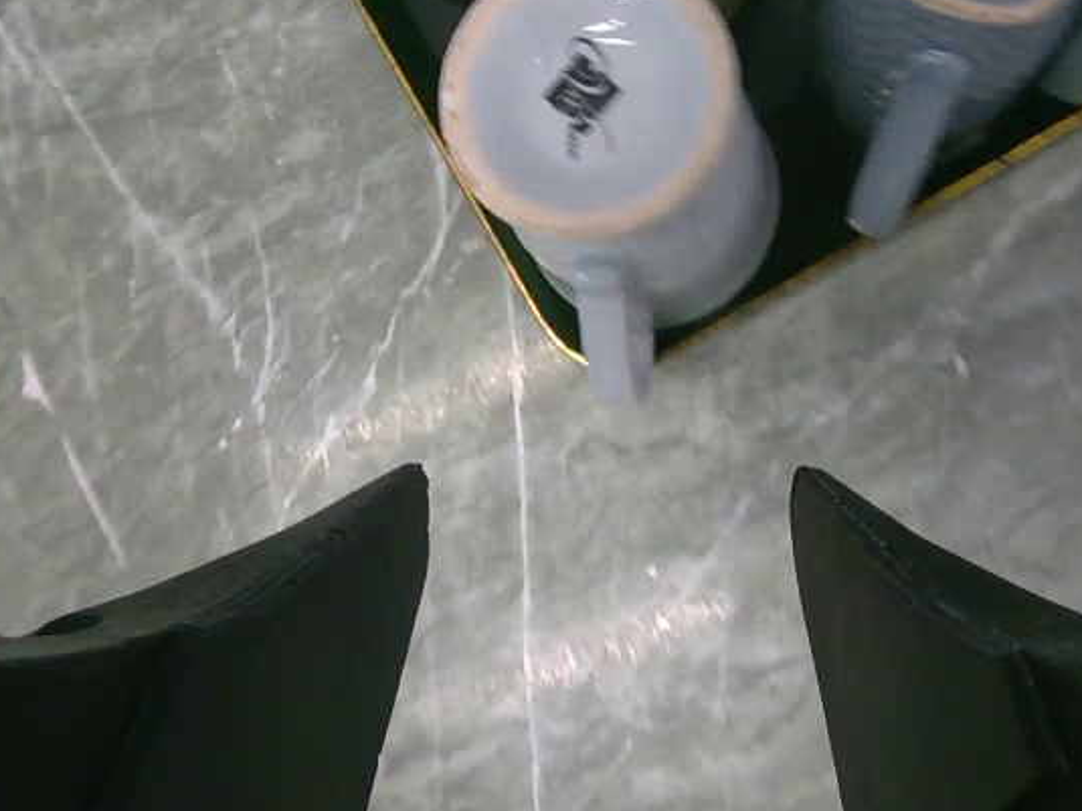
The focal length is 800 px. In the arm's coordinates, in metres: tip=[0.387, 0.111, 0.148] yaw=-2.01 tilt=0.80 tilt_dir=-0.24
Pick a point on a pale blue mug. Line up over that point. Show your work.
Pale blue mug: at (607, 132)
Where the gripper would land: (701, 406)
Gap right in the image ≈ -0.009 m
Gap up in the image ≈ 0.074 m
Image right, in the arm's axes = (cos(yaw), sin(yaw)) = (cos(-2.01), sin(-2.01)) = (-0.425, -0.905)
Image up, in the arm's axes = (-sin(yaw), cos(yaw)) = (0.905, -0.425)
Move = gap right × image right + gap up × image up = -0.009 × (-0.425, -0.905) + 0.074 × (0.905, -0.425) = (0.071, -0.023) m
New position = tip + move = (0.387, 0.111) + (0.071, -0.023) = (0.458, 0.088) m
Distance to move = √(0.071² + (-0.023)²) = 0.075 m
Already lined up (within 0.02 m)? 0.075 ≥ 0.02, so no
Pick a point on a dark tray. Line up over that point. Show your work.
Dark tray: at (538, 298)
Where the gripper would land: (701, 406)
Gap right in the image ≈ -0.054 m
Gap up in the image ≈ 0.038 m
Image right, in the arm's axes = (cos(yaw), sin(yaw)) = (cos(-2.01), sin(-2.01)) = (-0.425, -0.905)
Image up, in the arm's axes = (-sin(yaw), cos(yaw)) = (0.905, -0.425)
Move = gap right × image right + gap up × image up = -0.054 × (-0.425, -0.905) + 0.038 × (0.905, -0.425) = (0.057, 0.033) m
New position = tip + move = (0.387, 0.111) + (0.057, 0.033) = (0.444, 0.144) m
Distance to move = √(0.057² + 0.033²) = 0.066 m
Already lined up (within 0.02 m)? 0.066 ≥ 0.02, so no
